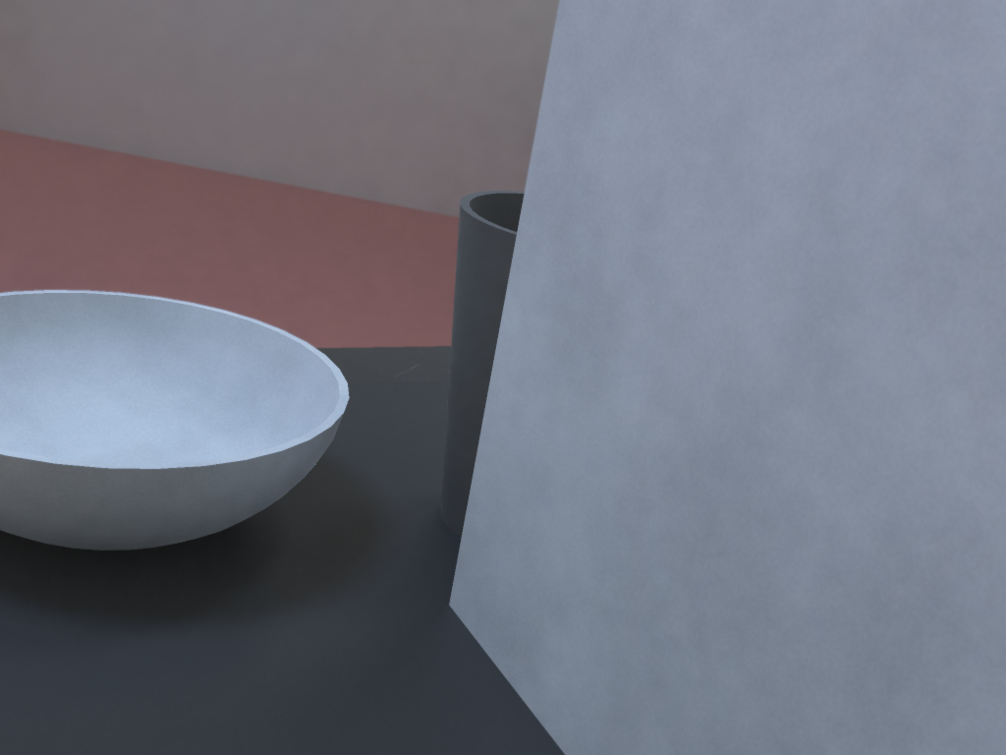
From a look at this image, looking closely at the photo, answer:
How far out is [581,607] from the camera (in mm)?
324

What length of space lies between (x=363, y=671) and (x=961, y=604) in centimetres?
18.1

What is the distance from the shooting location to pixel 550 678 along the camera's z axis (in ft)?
1.107

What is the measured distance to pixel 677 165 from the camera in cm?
28.6

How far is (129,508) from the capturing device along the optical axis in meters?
0.345

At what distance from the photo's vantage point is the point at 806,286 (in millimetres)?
249

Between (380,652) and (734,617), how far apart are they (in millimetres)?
126

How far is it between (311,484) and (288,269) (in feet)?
8.558

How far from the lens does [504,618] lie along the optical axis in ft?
1.180

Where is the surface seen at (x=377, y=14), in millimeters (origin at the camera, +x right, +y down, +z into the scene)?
(-354, -1025, 3633)

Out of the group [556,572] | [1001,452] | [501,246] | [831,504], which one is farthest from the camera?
[501,246]

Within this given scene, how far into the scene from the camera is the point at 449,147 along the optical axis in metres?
3.740

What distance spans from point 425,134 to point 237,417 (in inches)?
132.25

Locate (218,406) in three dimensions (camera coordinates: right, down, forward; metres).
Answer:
(-0.101, 0.010, 0.458)

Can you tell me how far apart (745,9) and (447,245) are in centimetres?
323.0

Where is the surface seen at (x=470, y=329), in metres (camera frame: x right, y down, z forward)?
(-0.010, -0.015, 0.408)

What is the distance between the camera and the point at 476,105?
369.3 centimetres

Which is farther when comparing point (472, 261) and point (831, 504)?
point (472, 261)

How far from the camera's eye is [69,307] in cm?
45.6

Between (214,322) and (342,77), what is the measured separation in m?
3.361

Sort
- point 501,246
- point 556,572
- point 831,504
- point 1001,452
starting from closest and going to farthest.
1. point 1001,452
2. point 831,504
3. point 556,572
4. point 501,246

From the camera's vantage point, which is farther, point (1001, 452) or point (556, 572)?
point (556, 572)
